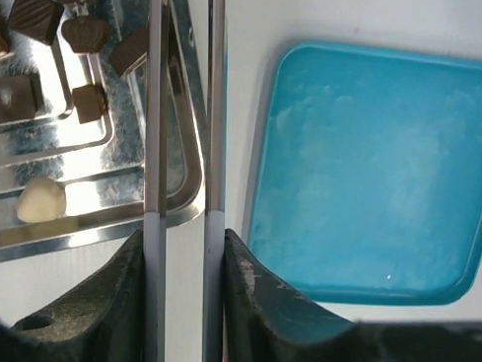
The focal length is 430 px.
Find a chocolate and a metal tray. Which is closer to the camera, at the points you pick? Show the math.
Chocolate: at (36, 12), depth ≈ 24.7 cm
Metal tray: at (89, 155), depth ≈ 28.9 cm
Depths: 24.7 < 28.9
Answer: chocolate
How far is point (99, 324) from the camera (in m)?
0.068
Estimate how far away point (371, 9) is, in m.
0.282
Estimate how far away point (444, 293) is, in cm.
34.3
